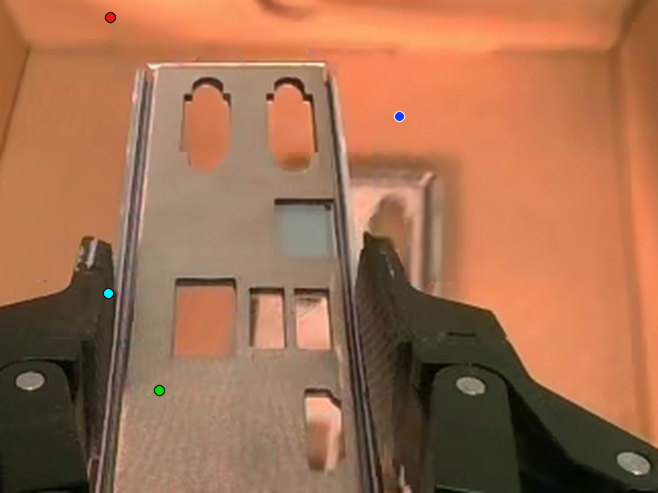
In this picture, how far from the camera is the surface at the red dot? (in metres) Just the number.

0.245

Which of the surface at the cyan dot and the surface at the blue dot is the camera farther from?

surface at the blue dot

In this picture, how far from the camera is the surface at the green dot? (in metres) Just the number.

0.150

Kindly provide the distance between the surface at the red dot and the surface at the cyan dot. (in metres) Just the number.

0.123

